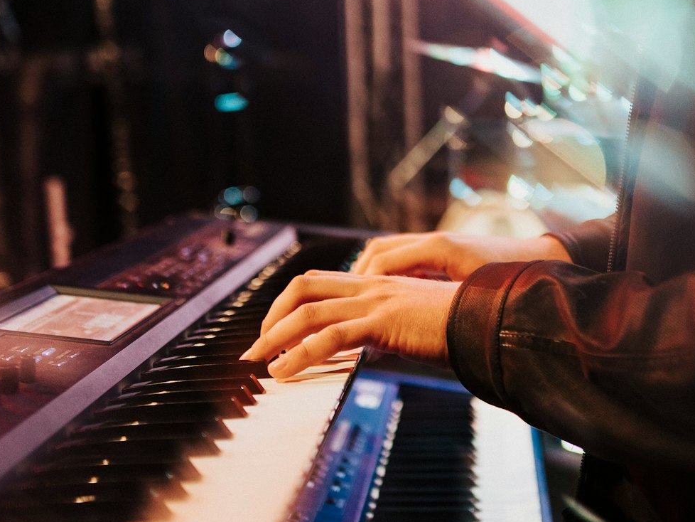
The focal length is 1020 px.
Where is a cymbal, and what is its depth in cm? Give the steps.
Position in the image: (480, 61)
Opposite edges: (410, 43), (540, 76)
Size in the image = √((540 − 410)² + (76 − 43)²) = 134 px
Actual size ≈ 36.0 cm
Depth = focal length × actual size / size in the image = 1020 × 36.0 / 134 = 274.0 cm
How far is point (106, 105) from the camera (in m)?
3.857
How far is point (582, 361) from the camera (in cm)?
106.4
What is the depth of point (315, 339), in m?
1.219
